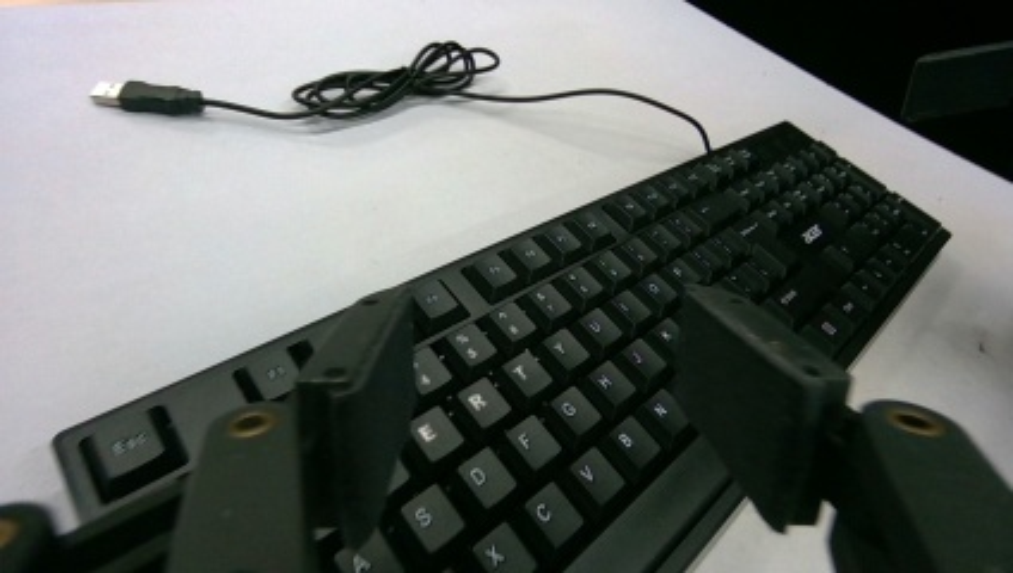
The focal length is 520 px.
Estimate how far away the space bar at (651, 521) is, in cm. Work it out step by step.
True size ≈ 1.5 cm
Opposite edges: (633, 503), (672, 541)
Size in pixels = √((672 − 633)² + (541 − 503)²) = 54 px
Distance = focal length × true size ÷ size in pixels = 520 × 1.5 ÷ 54 = 14.4 cm
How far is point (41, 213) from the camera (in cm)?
19.5
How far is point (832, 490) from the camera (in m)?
0.071
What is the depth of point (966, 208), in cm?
38.5
